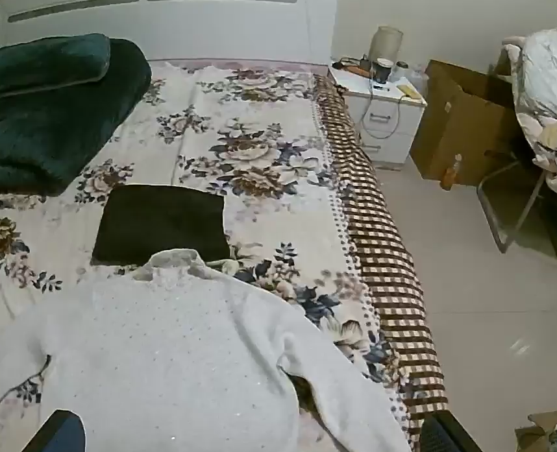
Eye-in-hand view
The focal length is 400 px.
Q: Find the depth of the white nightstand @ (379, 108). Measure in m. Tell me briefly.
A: Depth: 1.84 metres.
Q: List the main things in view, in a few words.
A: Bed, sweater, dark cloth, green bedding, nightstand, cardboard box
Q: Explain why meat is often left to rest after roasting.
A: Resting lets the juices settle back through the meat, so less runs out when it is carved.
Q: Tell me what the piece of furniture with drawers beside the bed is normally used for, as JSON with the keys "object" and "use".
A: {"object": "nightstand", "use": "holding and storing small items beside a bed"}
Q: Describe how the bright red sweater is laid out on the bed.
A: The sweater is actually white or light grey, not red, and it is spread out flat with its sleeves out to the sides.
